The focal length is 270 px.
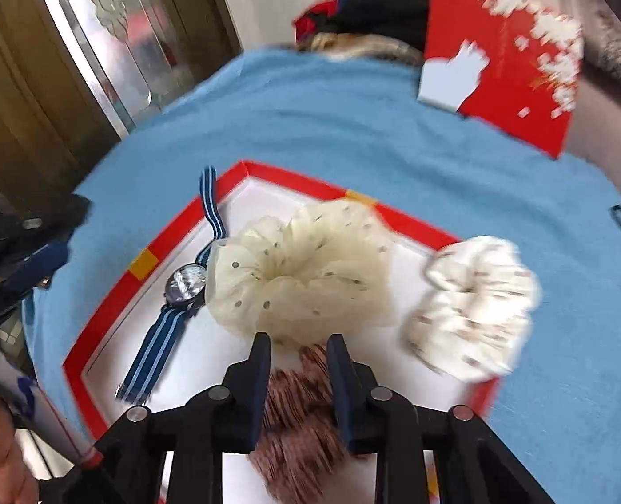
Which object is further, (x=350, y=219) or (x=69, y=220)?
(x=350, y=219)

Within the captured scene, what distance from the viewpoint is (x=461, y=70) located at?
279mm

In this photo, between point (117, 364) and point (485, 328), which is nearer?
point (485, 328)

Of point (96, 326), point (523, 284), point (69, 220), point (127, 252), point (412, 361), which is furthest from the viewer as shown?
point (127, 252)

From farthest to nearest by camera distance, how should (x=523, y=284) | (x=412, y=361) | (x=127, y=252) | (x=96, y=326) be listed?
1. (x=127, y=252)
2. (x=96, y=326)
3. (x=412, y=361)
4. (x=523, y=284)

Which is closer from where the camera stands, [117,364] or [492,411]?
[492,411]

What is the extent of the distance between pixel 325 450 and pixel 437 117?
0.386 m

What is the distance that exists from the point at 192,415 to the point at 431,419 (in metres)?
0.071

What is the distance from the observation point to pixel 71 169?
0.588 metres

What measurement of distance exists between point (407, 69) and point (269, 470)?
555 mm

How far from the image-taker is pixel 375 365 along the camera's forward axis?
0.151m

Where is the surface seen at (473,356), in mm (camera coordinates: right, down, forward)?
(79, 48, 108)

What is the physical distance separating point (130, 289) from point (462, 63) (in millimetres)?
480

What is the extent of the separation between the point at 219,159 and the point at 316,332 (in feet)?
0.831

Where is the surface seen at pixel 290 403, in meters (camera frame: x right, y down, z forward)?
(-0.009, 0.073, 0.118)

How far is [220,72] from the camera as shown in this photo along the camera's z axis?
523mm

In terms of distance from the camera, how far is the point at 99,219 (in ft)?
0.955

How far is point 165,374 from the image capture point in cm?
15.6

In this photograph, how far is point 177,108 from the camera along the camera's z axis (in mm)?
462

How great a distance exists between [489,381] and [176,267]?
0.804 ft

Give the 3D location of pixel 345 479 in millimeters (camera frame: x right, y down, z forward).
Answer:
(22, 126, 112)

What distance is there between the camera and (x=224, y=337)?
16.9 centimetres

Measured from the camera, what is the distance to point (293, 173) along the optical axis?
0.223 metres
